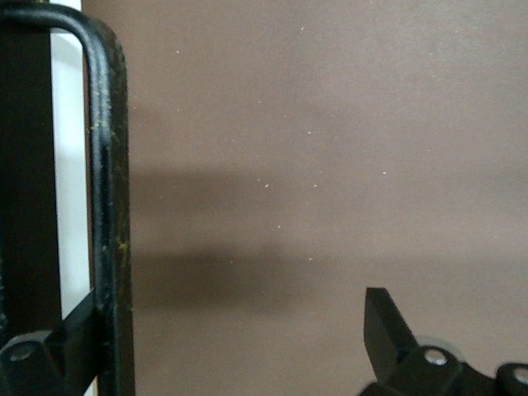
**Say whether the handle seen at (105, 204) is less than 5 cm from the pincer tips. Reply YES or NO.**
NO.

